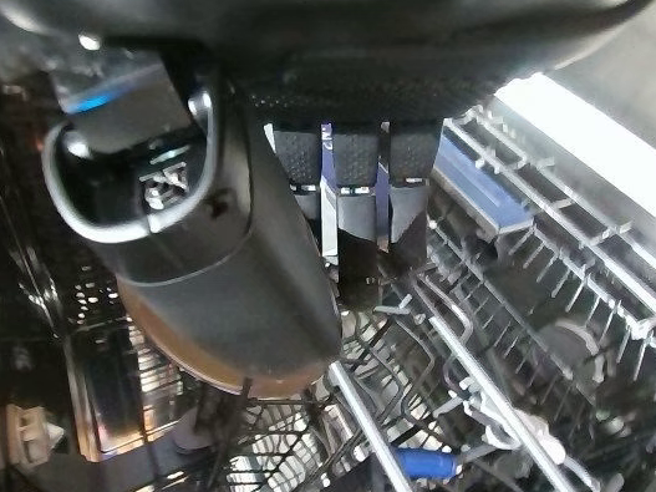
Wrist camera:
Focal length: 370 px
Going by depth from the camera, is point (147, 11) the nearer one relative to point (464, 107)?
a: Yes b: No
a
From where this photo was taken, how far away is point (141, 121)?
a: 96 mm b: 54 mm
b
Guess how far point (164, 142) is from the lens.
a: 56 mm b: 33 mm c: 19 mm d: 98 mm
a
Range to point (193, 278)?
a: 91 mm b: 62 mm c: 196 mm d: 134 mm
b
